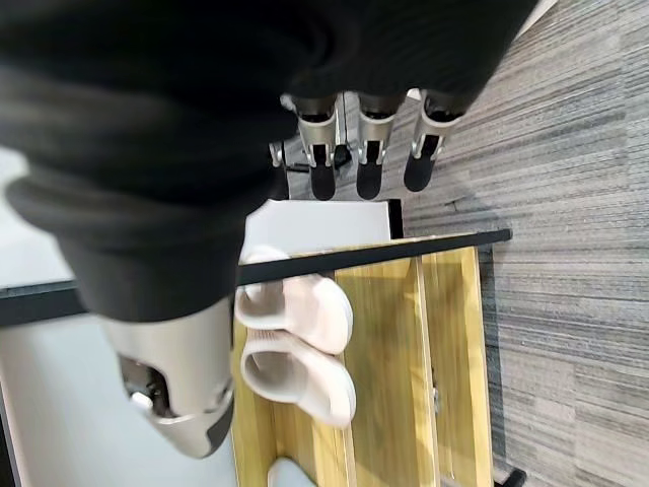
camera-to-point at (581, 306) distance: 0.55m
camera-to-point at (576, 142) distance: 0.53m
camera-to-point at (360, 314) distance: 0.57m
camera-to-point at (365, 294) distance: 0.56m
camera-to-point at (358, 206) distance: 0.74m
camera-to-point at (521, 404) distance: 0.64m
